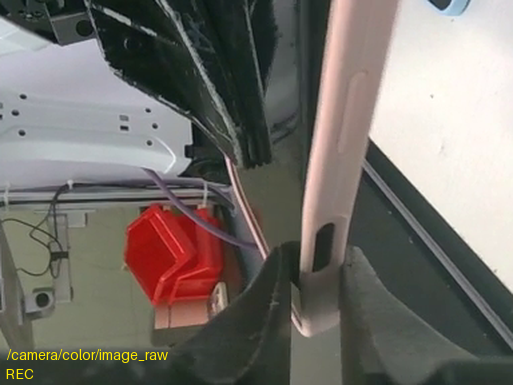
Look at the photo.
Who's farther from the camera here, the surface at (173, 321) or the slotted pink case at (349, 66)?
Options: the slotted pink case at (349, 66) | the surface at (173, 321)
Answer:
the surface at (173, 321)
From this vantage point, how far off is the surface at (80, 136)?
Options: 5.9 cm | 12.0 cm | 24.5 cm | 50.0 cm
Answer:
50.0 cm
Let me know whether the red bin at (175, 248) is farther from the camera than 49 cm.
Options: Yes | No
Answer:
Yes
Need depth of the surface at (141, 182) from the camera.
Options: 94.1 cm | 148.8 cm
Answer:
94.1 cm
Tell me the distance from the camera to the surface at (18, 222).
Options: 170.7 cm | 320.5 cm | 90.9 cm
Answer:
90.9 cm
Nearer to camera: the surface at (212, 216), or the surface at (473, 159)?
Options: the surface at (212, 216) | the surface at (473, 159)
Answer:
the surface at (473, 159)
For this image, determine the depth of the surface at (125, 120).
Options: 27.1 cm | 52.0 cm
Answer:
52.0 cm
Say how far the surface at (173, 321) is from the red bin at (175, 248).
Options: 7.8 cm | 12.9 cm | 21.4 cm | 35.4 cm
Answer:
21.4 cm
